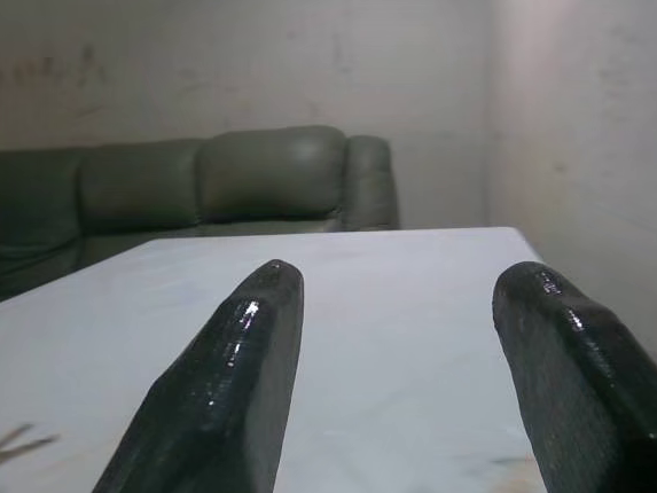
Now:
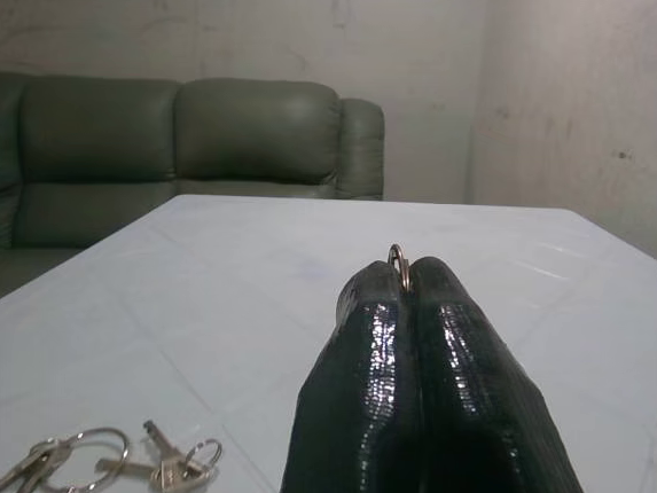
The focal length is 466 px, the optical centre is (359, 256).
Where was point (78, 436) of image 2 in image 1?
out of view
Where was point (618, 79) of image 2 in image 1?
[560, 92]
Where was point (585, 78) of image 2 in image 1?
[539, 93]
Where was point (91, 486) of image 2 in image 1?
out of view
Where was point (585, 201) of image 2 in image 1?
[547, 217]
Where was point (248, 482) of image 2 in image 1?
out of view
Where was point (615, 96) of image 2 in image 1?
[559, 109]
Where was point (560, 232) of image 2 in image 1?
[488, 251]
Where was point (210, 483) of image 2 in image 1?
out of view
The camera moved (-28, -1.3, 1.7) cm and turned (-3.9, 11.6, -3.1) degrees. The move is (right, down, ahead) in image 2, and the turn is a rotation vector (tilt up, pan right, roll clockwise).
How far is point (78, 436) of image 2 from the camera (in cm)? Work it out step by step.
Same point in image 1: out of view, so can't triangulate
Depth ≈ 26.0 cm
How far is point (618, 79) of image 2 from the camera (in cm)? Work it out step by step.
Same point in image 1: (560, 92)
Lens distortion: small
Without the rotation = (560, 92) rotated by (3.9, -11.6, 3.1) degrees = (468, 76)
Disparity in x = 468 - 618 = -150 px
Pixels from centre = 468 - 359 = 109 px
Depth = (focal length · move right - pixels from centre · move ahead) / disparity = (466 · (-28) - 109 · 1.7) / (-150) = (-13048 - 185.3) / (-150) = -13233.3 / (-150) = 88.2 cm
